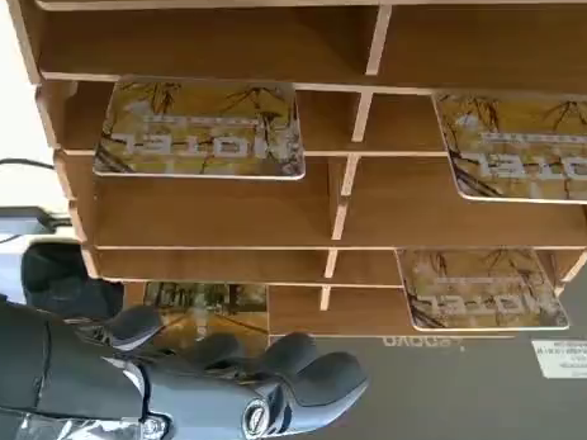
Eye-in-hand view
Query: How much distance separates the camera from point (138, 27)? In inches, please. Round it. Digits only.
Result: 7
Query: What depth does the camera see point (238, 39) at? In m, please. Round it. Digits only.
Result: 0.17
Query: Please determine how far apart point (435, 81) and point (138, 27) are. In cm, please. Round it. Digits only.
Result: 9
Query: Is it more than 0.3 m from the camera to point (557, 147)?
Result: No.
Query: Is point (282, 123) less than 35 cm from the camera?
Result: Yes.
